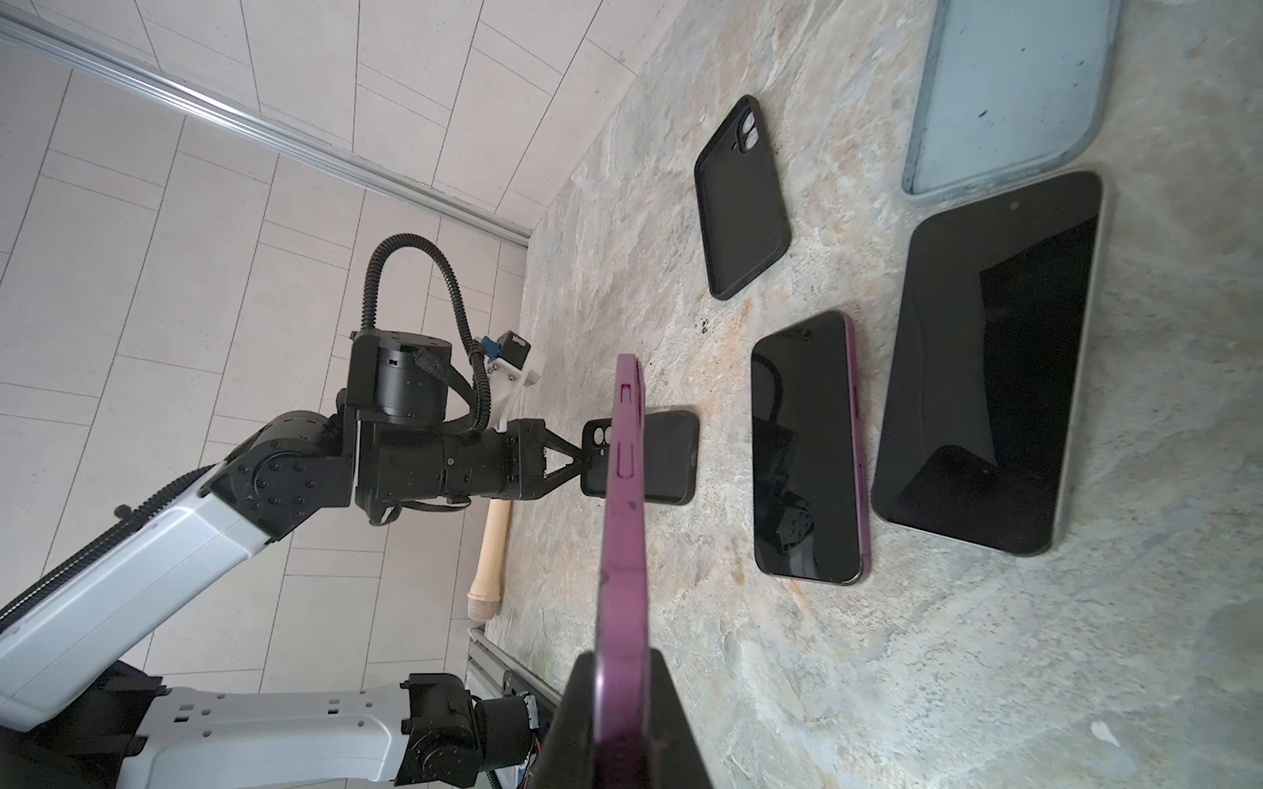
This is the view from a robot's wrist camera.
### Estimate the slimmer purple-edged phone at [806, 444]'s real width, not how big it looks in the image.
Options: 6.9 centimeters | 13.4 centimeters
6.9 centimeters

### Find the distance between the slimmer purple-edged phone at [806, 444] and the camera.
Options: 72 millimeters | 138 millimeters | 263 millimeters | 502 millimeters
263 millimeters

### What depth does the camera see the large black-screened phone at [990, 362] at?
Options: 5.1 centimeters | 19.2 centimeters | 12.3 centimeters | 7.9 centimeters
19.2 centimeters

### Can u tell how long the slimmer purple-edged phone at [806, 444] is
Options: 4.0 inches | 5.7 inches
5.7 inches

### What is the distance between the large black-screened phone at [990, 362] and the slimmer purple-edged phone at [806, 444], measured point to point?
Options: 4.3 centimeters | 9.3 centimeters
9.3 centimeters

